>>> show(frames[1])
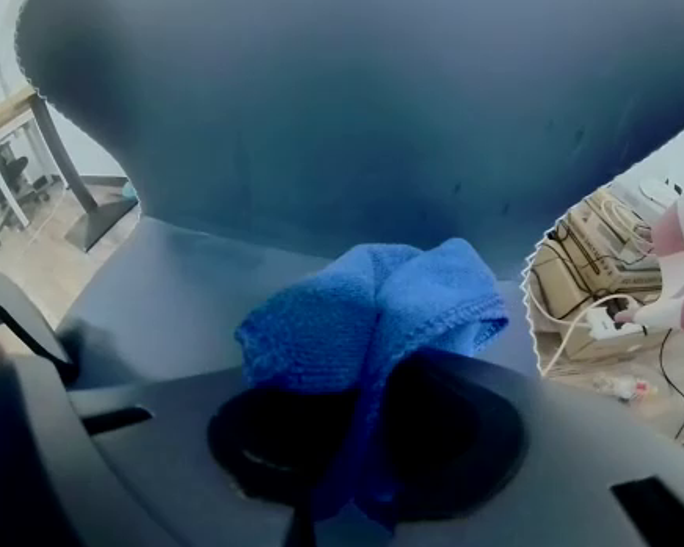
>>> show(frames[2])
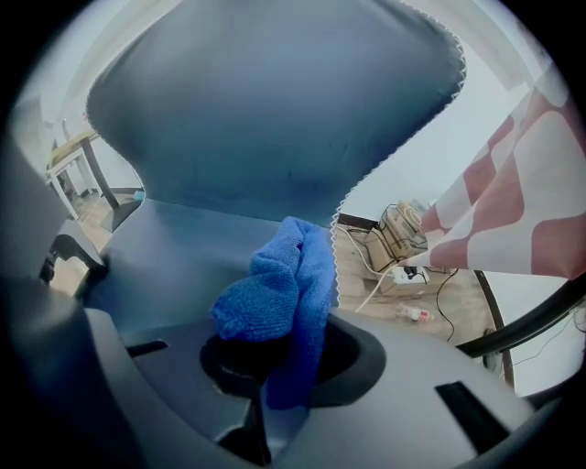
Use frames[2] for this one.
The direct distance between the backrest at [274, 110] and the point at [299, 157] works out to 5.3 cm.
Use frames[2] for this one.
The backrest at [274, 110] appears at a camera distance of 10.3 cm.
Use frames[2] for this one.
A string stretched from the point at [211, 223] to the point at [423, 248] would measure 83.3 cm.
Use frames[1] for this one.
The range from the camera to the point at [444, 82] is 7.1 cm.
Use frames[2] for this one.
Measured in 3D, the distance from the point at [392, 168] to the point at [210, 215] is 84.0 cm.
